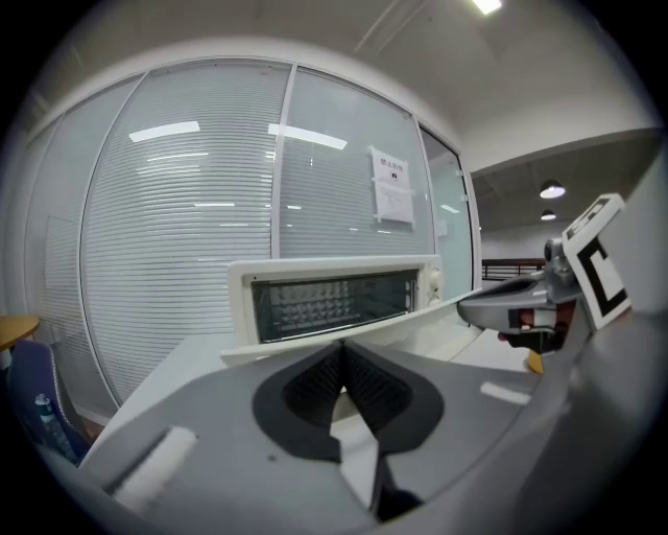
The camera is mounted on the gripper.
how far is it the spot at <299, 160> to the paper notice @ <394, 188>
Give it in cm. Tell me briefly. Approximately 58 cm.
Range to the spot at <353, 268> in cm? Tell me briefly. About 24 cm.
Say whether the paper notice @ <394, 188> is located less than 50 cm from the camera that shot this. no
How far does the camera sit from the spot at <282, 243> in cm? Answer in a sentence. Its depth is about 64 cm.
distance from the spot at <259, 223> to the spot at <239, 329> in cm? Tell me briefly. Looks like 53 cm.
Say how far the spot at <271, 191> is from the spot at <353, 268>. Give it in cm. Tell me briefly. 57 cm or so.
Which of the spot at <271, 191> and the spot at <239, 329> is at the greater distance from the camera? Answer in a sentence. The spot at <271, 191> lies farther out.
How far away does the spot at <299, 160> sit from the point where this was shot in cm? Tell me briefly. Estimated at 66 cm.
